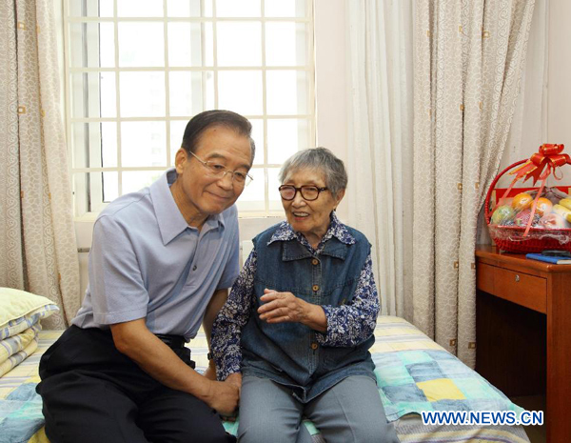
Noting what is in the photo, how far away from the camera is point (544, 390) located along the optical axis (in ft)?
8.03

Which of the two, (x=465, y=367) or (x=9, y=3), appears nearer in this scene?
(x=465, y=367)

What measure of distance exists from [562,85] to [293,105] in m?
1.41

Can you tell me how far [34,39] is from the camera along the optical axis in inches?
89.7

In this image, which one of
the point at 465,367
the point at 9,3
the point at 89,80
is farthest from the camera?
the point at 89,80

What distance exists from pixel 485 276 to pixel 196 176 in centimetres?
157

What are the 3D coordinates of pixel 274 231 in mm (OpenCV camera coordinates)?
(-36, 31, 1515)

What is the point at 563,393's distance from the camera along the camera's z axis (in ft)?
5.67

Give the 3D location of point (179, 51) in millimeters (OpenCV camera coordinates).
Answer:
(-611, -975, 2650)

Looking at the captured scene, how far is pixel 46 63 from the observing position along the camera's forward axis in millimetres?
2234

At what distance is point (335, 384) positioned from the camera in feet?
4.43

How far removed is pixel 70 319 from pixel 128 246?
4.46 feet

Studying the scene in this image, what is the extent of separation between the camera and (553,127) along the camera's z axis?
241 cm

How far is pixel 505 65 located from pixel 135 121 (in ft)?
6.60

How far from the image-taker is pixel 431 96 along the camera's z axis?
2.35 m

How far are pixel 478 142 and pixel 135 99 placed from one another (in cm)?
188

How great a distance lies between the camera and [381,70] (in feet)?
7.82

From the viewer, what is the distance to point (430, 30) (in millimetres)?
2354

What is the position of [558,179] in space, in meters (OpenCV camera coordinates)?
(1.26, -0.19, 2.13)

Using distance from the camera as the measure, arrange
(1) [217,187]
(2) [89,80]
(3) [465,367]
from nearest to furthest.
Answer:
(1) [217,187] < (3) [465,367] < (2) [89,80]

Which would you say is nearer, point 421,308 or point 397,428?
point 397,428

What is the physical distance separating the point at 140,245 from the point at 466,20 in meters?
2.01

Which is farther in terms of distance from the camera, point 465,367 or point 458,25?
point 458,25
